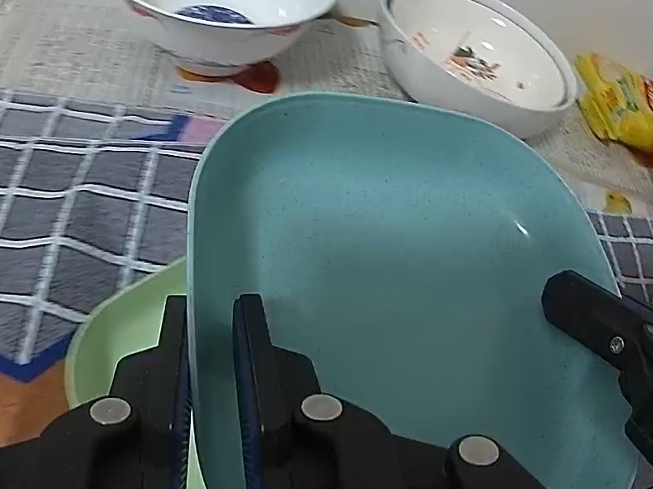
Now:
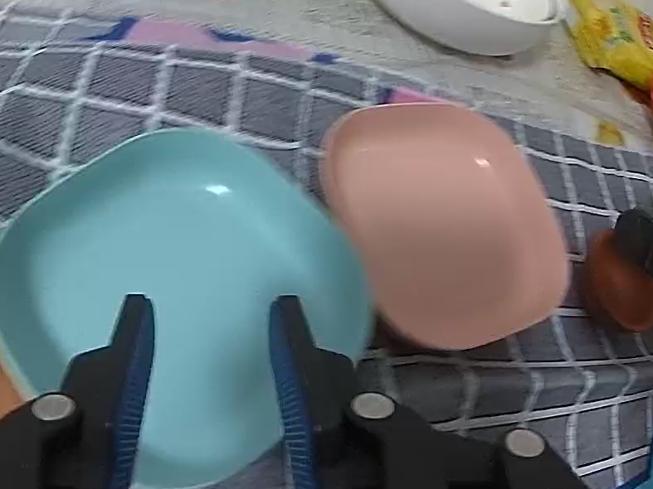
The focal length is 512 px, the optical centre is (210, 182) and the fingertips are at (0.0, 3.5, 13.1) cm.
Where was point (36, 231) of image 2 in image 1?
[116, 326]
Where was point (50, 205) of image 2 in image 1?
[128, 302]
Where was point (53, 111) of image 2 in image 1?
[121, 210]
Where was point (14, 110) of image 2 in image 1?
[84, 209]
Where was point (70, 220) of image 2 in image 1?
[146, 315]
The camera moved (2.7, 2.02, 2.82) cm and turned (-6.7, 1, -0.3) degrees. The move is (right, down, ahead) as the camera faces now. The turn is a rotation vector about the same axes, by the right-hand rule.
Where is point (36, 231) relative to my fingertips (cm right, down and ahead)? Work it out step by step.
In image 1: (116, 326)
Lens distortion: small
Corrected for the turn = (116, 326) rotated by (6.7, -1, 0.3) degrees = (109, 263)
Shift in x = 109 - 36 = 73 px
Pixels from centre = 109 - 210 = -101 px
Depth = (focal length * move right - pixels from centre * move ahead) / shift = (512 * 2.7 - (-101) * 2.82) / 73 = (1382.4 - (-284.82)) / 73 = 1667.22 / 73 = 22.8 cm
Right of the camera: about -8.1 cm
Down from the camera: about 2.3 cm
Offset = (right, down, depth) - fingertips = (-8.1, 2.3, 22.8) - (0.0, 3.5, 13.1) = (-8.1, -1.2, 9.7) cm
Would the fingertips close on that exact spot? no
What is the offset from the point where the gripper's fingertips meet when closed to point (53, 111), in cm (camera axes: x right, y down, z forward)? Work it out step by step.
In image 1: (121, 210)
Lens distortion: too large to triangulate
Depth: about 26.2 cm
Right of the camera: about -8.4 cm
Down from the camera: about -3.8 cm
Offset = (right, down, depth) - fingertips = (-8.4, -3.8, 26.2) - (0.0, 3.5, 13.1) = (-8.4, -7.3, 13.1) cm
Would the fingertips close on that exact spot? no
